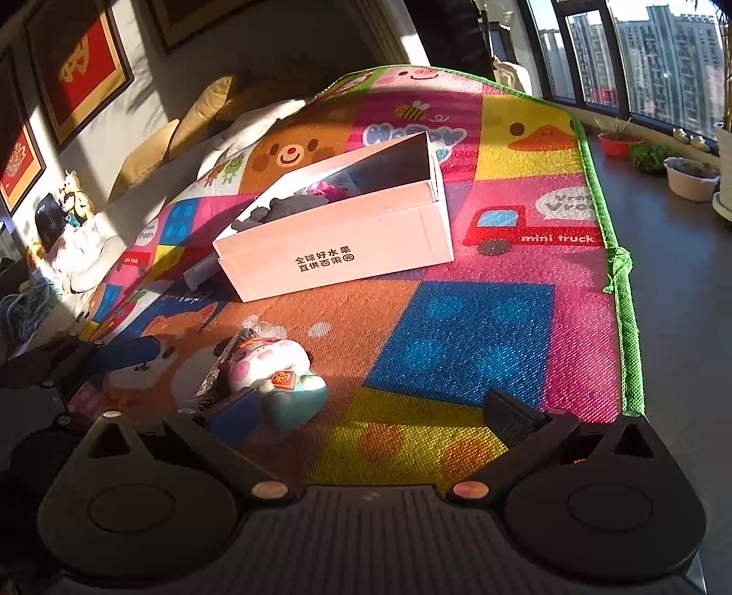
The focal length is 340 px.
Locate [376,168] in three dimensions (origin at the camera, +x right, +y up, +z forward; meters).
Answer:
(0.007, 0.171, 0.391)

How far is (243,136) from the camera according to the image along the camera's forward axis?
87.1 cm

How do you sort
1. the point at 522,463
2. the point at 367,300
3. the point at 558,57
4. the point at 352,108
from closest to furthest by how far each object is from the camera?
the point at 522,463 < the point at 367,300 < the point at 352,108 < the point at 558,57

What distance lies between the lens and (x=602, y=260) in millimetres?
201

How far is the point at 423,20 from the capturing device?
0.776 m

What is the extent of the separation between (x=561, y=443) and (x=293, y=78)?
49.72 inches

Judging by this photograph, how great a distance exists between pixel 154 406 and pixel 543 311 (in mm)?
293

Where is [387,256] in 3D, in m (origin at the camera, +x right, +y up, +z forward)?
(0.013, 0.040, 0.260)

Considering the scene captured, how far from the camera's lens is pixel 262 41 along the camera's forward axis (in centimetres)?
100.0

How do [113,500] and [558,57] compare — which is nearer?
[113,500]

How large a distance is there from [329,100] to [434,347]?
1.800 ft

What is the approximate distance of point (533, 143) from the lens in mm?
368

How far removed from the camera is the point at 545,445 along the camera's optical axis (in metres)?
0.068

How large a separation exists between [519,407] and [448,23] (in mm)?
1172

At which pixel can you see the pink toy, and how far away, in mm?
(270, 366), 174 mm

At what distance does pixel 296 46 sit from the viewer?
101.0cm

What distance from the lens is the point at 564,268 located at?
20.9 cm

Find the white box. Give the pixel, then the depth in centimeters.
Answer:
(339, 229), 25.1 centimeters

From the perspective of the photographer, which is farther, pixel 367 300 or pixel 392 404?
pixel 367 300
